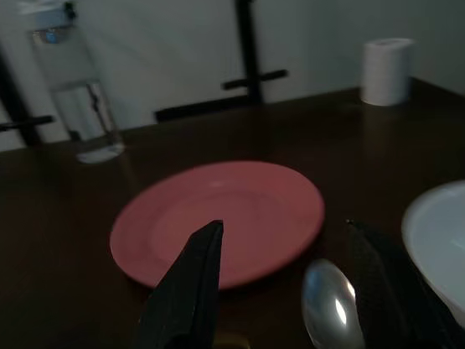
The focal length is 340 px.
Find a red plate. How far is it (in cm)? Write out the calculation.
Position in the image: (270, 207)
Opposite edges: (114, 225), (321, 225)
Apparent size = 321 − 114 = 207 px
True size ≈ 19.8 cm
Distance = focal length × true size ÷ apparent size = 340 × 19.8 ÷ 207 = 32.5 cm
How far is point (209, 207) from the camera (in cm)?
36.8
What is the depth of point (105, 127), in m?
0.54
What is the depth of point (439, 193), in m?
0.26
